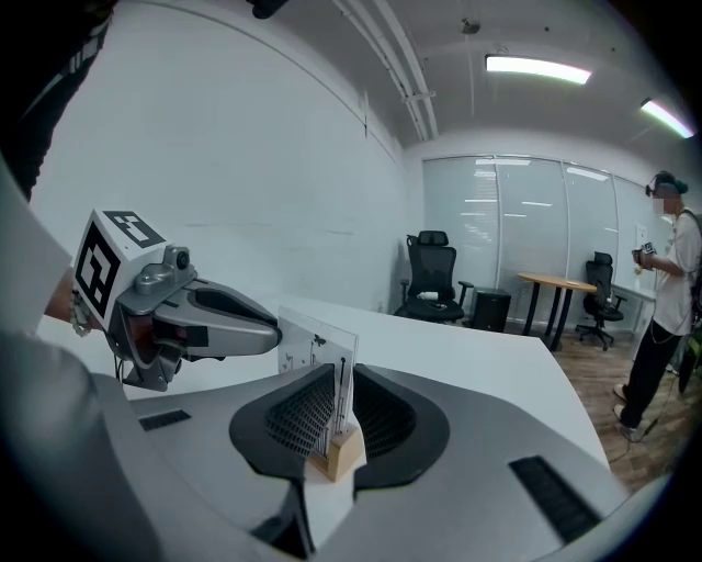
**how far is it the point at (479, 200) to the point at (245, 192)
(in cm) Digits only.**
252

**How long would a straight line from the point at (377, 135) to the point at (472, 149) be (cm)? Digits only.**
141

**Can you tell if the point at (440, 296) is more than 80 cm away from the camera?**
Yes

